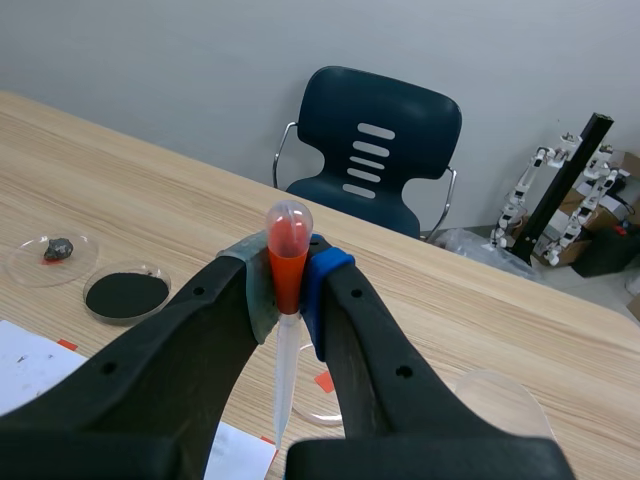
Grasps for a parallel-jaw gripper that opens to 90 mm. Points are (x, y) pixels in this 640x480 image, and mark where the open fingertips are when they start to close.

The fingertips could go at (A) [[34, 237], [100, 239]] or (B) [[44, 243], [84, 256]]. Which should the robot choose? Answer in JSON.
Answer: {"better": "B", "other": "misses"}

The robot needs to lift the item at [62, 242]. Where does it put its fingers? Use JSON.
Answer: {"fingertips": [[37, 249], [82, 256]]}

